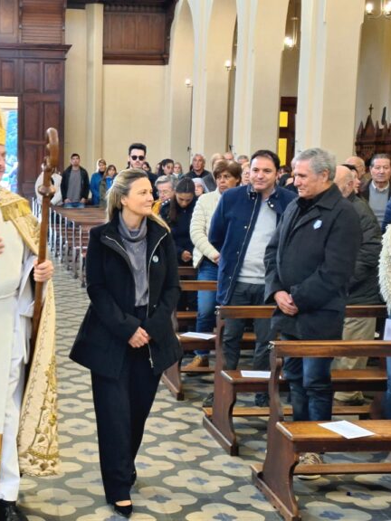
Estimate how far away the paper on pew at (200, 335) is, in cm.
610.5
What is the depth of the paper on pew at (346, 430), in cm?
389.8
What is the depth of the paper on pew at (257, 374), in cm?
492.8
